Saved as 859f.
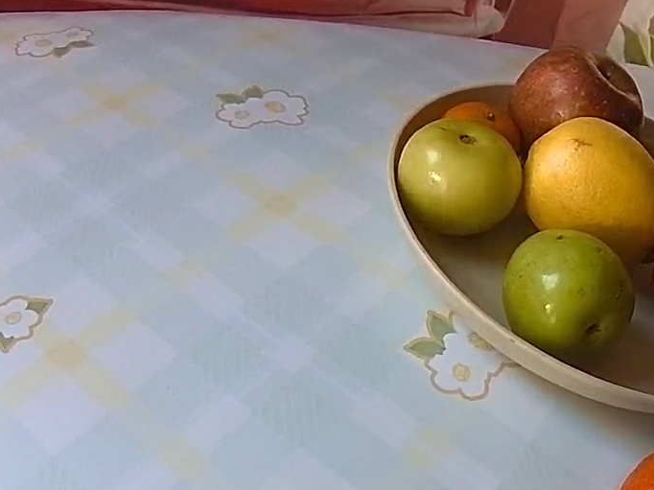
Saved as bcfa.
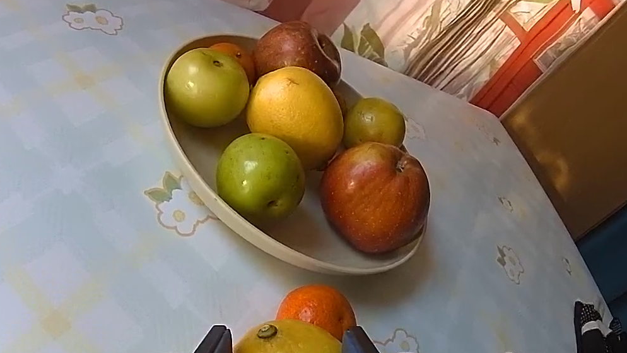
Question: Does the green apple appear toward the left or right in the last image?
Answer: left

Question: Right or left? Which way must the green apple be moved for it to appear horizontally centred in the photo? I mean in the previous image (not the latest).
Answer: left

